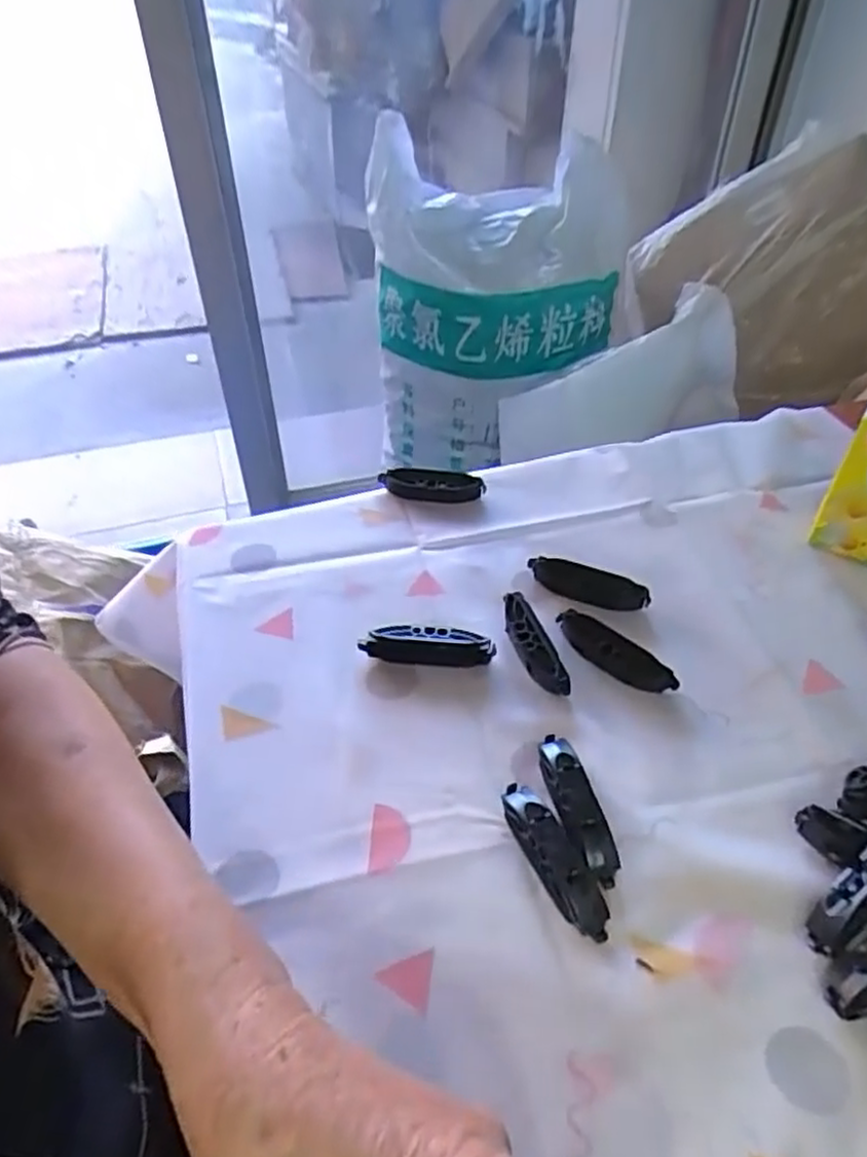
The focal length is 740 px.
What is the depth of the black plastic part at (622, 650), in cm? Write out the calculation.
Edges: (556, 617), (675, 690)
Physical size ≈ 8.7 cm
Apparent size = √((675 - 556)² + (690 - 617)²) = 140 px
Depth = focal length · physical size / apparent size = 740 · 8.7 / 140 = 46.0 cm
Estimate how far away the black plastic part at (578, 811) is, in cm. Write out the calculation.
Edges: (546, 736), (612, 886)
Physical size ≈ 8.5 cm
Apparent size = √((612 - 546)² + (886 - 736)²) = 164 px
Depth = focal length · physical size / apparent size = 740 · 8.5 / 164 = 38.4 cm
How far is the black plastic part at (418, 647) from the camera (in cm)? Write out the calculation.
Edges: (357, 644), (496, 652)
Physical size ≈ 8.6 cm
Apparent size = √((496 - 357)² + (652 - 644)²) = 139 px
Depth = focal length · physical size / apparent size = 740 · 8.6 / 139 = 45.8 cm
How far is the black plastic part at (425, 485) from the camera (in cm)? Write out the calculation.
Edges: (378, 480), (485, 490)
Physical size ≈ 8.4 cm
Apparent size = √((485 - 378)² + (490 - 480)²) = 107 px
Depth = focal length · physical size / apparent size = 740 · 8.4 / 107 = 58.1 cm
